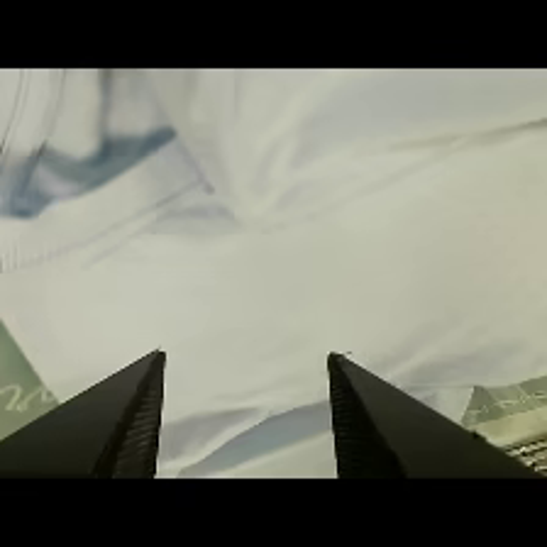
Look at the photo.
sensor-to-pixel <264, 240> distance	252 mm
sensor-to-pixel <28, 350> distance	242 mm
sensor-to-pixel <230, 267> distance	253 mm
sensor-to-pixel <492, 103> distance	249 mm
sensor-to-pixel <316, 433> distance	369 mm
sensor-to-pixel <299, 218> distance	251 mm
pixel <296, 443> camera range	369 mm
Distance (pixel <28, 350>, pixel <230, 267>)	91 mm
